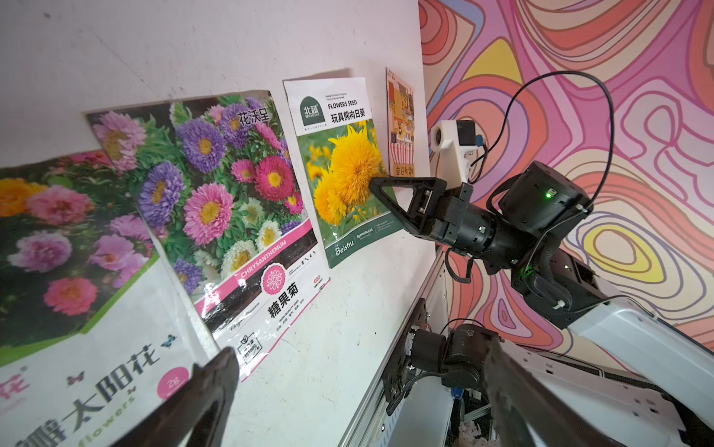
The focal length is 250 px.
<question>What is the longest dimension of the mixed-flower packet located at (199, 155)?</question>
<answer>17.4 cm or so.</answer>
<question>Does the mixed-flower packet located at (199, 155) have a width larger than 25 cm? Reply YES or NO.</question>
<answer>NO</answer>
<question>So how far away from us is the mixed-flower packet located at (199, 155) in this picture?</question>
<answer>The depth is 15.4 cm.</answer>
